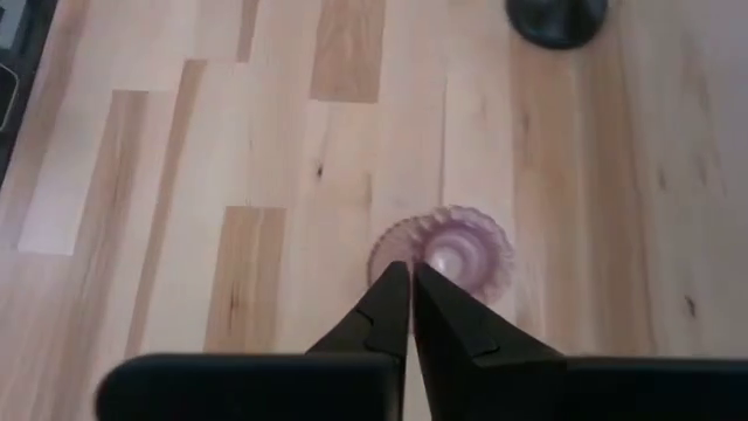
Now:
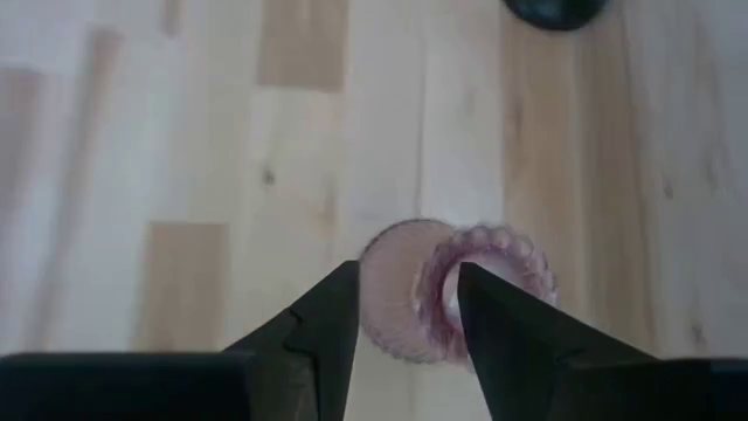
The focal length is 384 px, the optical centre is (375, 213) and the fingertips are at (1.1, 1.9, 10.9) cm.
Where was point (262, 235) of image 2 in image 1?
[313, 218]
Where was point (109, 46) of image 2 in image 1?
[197, 70]
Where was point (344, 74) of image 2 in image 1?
[380, 88]
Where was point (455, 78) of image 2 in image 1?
[471, 90]
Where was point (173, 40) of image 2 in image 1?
[246, 64]
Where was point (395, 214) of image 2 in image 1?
[421, 202]
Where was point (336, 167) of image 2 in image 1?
[372, 164]
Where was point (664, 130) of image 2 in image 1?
[659, 132]
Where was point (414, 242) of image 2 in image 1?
[437, 224]
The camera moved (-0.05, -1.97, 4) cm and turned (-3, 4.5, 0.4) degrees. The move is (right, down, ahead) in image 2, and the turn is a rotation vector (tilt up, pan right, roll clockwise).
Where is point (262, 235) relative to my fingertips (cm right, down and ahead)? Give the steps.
Same point in image 1: (313, 218)
Lens distortion: small
Without the rotation = (313, 218) rotated by (3, -4.5, -0.4) degrees = (281, 198)
Shift in y = 198 - 235 = -37 px
Pixels from centre = 198 - 213 = -15 px
Depth = (focal length * move down - pixels from centre * move ahead) / shift = (384 * (-1.97) - (-15) * 4) / (-37) = (-756.48 - (-60)) / (-37) = -696.48 / (-37) = 18.8 cm
Right of the camera = (x - centre x) * depth / focal length = (262 - 375) * 18.8 / 384 = -5.5 cm
Down from the camera = (y - centre y) * depth / focal length = (235 - 213) * 18.8 / 384 = 1.1 cm
From the fingertips = (right, down, depth) - fingertips = (-5.5, 1.1, 18.8) - (1.1, 1.9, 10.9) = (-6.6, -0.8, 7.9) cm
Would the fingertips close on that exact spot? no
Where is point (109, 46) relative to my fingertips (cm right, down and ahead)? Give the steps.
Same point in image 1: (197, 70)
Lens distortion: small
Without the rotation = (197, 70) rotated by (3, -4.5, -0.4) degrees = (153, 41)
Shift in x = 153 - 109 = 44 px
Pixels from centre = 153 - 375 = -222 px
Depth = (focal length * move right - pixels from centre * move ahead) / shift = (384 * (-0.05) - (-222) * 4) / 44 = (-19.2 - (-888)) / 44 = 868.8 / 44 = 19.7 cm
Right of the camera ~ -13.8 cm
Down from the camera ~ -8.8 cm
From the fingertips = (right, down, depth) - fingertips = (-13.8, -8.8, 19.7) - (1.1, 1.9, 10.9) = (-14.9, -10.7, 8.8) cm
Would the fingertips close on that exact spot? no
